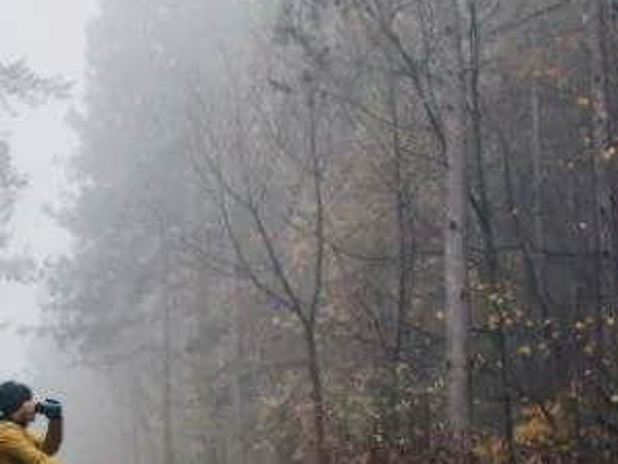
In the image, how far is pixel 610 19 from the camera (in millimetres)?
13912

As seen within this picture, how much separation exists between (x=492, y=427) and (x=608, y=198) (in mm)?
7005

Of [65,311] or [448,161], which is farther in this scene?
[65,311]

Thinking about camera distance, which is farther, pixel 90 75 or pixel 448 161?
pixel 90 75

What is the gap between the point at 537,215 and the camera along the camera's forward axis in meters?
19.6

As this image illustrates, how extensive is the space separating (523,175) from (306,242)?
4.78 m

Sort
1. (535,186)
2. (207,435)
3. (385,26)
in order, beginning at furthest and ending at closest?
1. (207,435)
2. (535,186)
3. (385,26)

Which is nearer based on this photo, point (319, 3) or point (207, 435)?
point (319, 3)

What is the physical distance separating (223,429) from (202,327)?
12.4 ft

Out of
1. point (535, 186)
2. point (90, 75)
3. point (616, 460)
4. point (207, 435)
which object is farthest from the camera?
point (90, 75)

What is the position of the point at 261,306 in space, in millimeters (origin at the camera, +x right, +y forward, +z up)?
(-1162, 24715, -1809)

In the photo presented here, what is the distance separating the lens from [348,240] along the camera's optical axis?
2054 centimetres

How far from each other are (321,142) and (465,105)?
8352 mm

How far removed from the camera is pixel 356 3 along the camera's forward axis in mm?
14965

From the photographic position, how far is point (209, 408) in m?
28.8

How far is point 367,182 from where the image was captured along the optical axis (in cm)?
1978

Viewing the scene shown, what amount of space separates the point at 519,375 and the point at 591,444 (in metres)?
9.11

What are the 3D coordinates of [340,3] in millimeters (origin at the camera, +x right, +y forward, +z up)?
(465, 15789, 3477)

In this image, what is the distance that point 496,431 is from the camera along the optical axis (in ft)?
59.4

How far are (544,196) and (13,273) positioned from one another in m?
14.4

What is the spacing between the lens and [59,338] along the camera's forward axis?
3119 centimetres

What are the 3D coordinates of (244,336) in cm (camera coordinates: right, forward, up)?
(-167, 2640, -269)

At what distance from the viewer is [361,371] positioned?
18.8 metres
